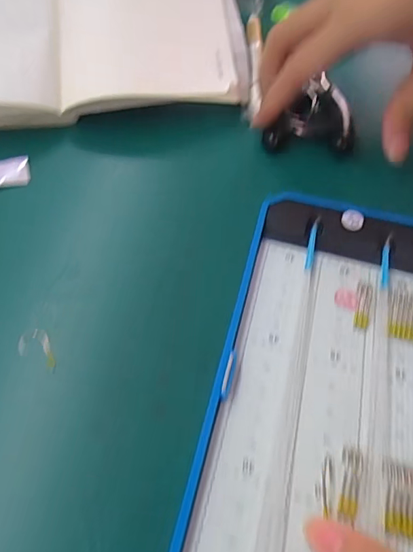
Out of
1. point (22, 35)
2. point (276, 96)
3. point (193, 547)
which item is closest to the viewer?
point (193, 547)

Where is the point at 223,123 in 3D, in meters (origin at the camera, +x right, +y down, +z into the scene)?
(0.011, -0.102, 0.296)

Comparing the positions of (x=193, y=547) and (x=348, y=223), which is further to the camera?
(x=348, y=223)

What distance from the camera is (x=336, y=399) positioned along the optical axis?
19.1 cm

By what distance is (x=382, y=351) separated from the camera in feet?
0.667

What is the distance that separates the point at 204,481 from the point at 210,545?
18 mm

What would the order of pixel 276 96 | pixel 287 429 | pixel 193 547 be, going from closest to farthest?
pixel 193 547
pixel 287 429
pixel 276 96

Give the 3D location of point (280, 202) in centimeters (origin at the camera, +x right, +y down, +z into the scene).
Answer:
(3.8, -3.9, 24.0)

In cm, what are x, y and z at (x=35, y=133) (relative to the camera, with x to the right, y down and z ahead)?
(-11.3, -9.4, 28.7)

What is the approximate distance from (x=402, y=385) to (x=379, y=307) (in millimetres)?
34

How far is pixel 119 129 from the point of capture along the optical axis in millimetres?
298

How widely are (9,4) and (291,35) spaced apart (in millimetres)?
194

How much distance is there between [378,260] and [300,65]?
10.7cm

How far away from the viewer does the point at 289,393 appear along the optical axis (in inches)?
7.59

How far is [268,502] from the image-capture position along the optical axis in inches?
6.75

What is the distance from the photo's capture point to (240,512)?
6.63 inches

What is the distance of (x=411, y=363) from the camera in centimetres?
20.1

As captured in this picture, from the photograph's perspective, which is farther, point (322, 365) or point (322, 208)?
point (322, 208)

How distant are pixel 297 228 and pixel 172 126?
121 mm

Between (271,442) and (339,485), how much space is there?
0.025m

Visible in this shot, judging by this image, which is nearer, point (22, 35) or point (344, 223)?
point (344, 223)

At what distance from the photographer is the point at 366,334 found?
8.16 inches

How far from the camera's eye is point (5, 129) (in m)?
0.279
